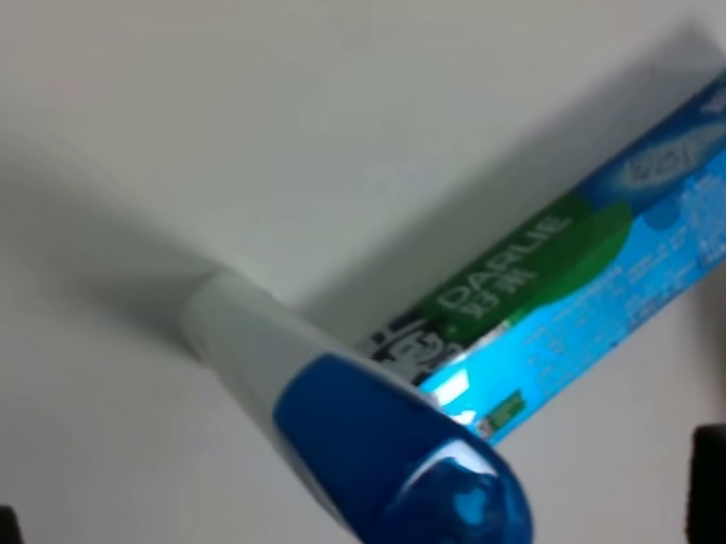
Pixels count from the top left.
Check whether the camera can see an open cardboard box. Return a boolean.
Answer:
false
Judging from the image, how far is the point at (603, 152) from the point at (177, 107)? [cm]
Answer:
19.2
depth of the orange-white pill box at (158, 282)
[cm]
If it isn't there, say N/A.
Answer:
N/A
